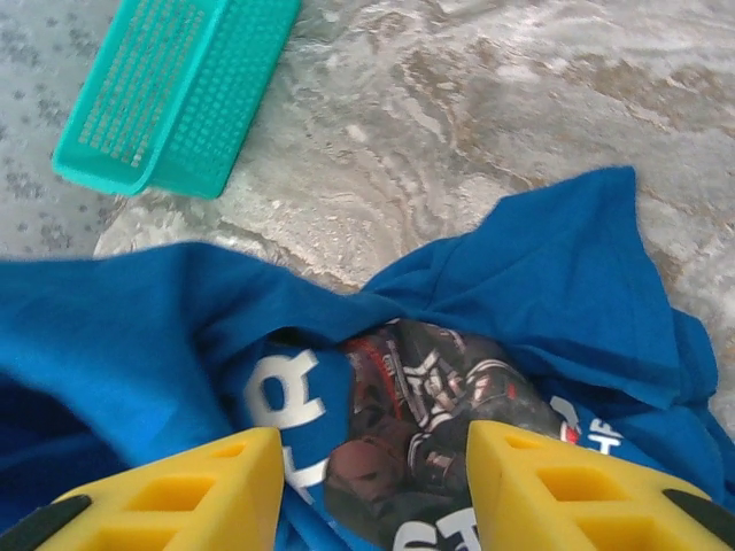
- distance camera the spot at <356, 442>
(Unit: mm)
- 173 millimetres
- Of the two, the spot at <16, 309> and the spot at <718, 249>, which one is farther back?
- the spot at <718, 249>
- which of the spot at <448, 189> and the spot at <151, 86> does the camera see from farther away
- the spot at <151, 86>
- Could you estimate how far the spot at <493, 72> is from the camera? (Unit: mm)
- 376 millimetres
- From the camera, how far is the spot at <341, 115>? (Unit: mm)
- 461 millimetres
